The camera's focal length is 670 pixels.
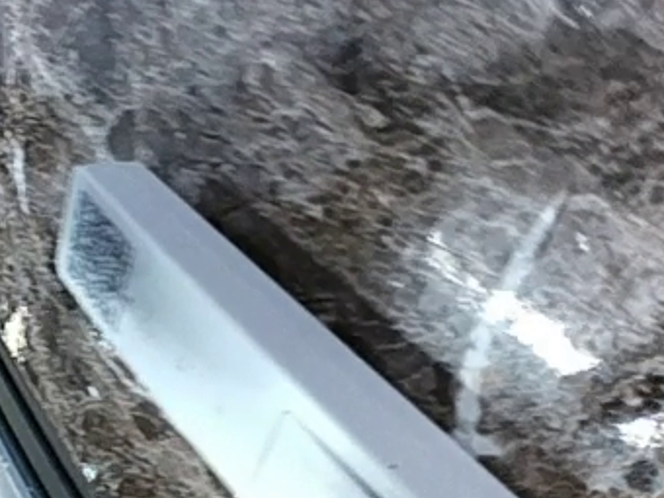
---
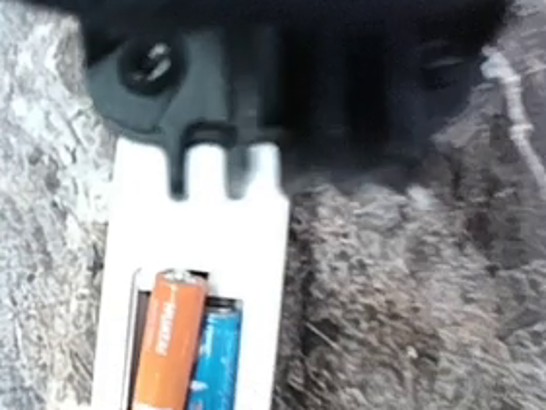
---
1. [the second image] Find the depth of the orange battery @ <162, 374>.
approx. 124 mm
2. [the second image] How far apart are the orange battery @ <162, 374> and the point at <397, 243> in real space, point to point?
approx. 64 mm
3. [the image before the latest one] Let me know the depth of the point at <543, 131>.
approx. 102 mm
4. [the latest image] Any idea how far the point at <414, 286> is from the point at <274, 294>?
approx. 40 mm
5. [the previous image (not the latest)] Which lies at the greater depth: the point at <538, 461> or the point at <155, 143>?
the point at <155, 143>
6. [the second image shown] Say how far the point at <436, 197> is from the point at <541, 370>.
approx. 53 mm
